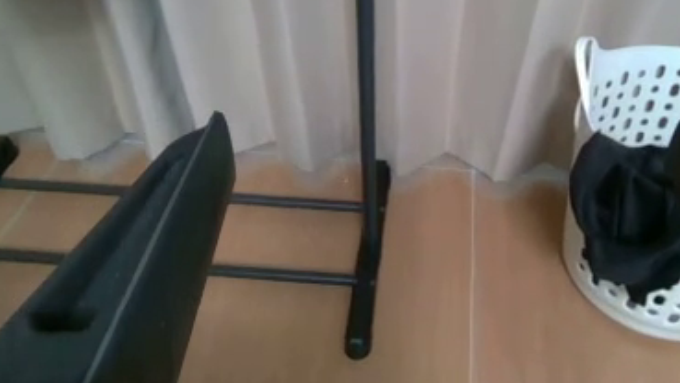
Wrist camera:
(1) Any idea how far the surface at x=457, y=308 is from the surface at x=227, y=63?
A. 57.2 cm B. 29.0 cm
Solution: A
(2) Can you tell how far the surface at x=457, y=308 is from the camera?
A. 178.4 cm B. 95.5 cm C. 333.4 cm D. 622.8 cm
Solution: B
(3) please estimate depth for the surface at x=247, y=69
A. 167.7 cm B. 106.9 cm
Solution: B
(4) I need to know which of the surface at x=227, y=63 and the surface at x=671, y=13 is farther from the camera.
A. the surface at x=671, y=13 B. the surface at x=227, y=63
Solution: B
